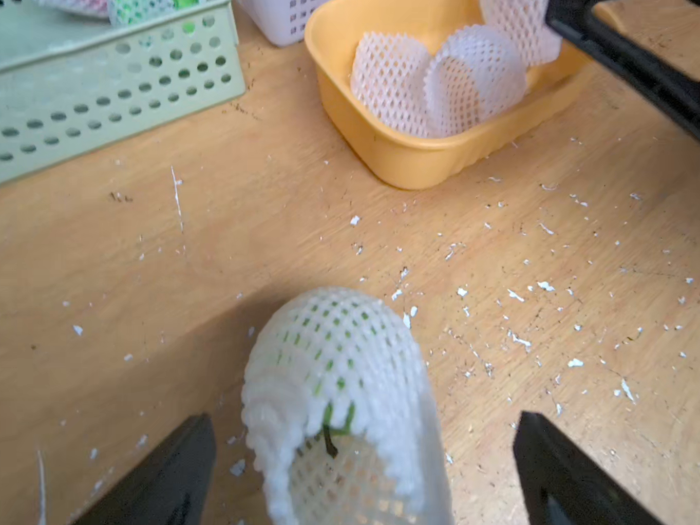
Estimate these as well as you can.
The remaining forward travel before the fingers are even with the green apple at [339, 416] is 1.7 centimeters.
